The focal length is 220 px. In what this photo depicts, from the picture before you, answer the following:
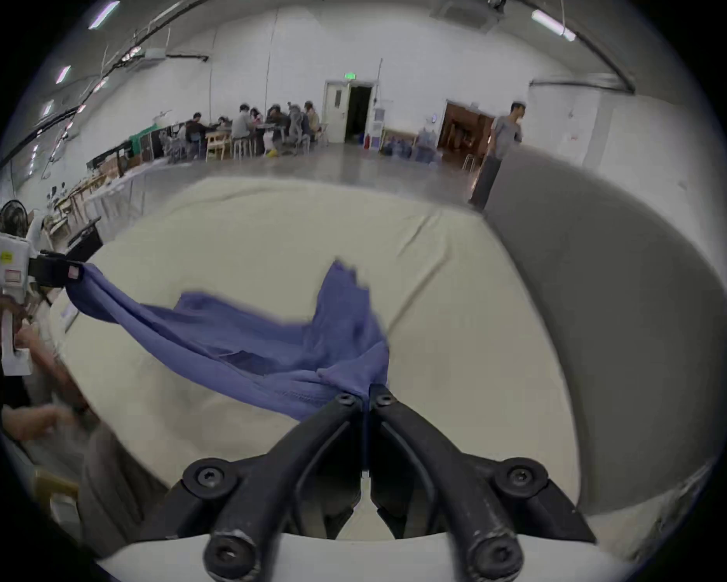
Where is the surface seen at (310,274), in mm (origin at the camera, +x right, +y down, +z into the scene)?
(-147, -45, 601)

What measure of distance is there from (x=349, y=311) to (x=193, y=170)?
5261 millimetres

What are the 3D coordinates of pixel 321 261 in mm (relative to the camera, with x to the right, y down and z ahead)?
(-124, -87, 649)

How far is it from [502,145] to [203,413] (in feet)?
11.05

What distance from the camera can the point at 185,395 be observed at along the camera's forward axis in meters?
0.30

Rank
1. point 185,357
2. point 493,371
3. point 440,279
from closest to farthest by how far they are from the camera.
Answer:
point 185,357 → point 493,371 → point 440,279

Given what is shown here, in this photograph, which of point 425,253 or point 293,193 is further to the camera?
point 293,193

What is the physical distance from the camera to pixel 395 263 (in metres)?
0.69

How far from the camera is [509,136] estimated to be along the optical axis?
6.297 ft

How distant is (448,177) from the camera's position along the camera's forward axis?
175.02 inches

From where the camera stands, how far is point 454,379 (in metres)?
0.41

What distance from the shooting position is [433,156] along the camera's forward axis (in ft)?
16.35

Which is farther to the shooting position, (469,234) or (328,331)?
(469,234)

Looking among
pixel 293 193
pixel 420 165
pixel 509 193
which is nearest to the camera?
pixel 509 193

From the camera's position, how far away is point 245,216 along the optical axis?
81.9 cm

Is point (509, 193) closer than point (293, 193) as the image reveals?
Yes

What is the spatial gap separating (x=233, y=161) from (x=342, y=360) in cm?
514.6

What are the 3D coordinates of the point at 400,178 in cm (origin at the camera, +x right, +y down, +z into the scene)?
(65.2, -199.2, 355.0)

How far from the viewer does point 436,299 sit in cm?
58.8

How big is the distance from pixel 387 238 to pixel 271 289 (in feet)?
1.51

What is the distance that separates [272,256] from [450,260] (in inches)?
23.70

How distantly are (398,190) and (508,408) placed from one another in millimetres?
3126

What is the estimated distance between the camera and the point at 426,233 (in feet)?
2.88
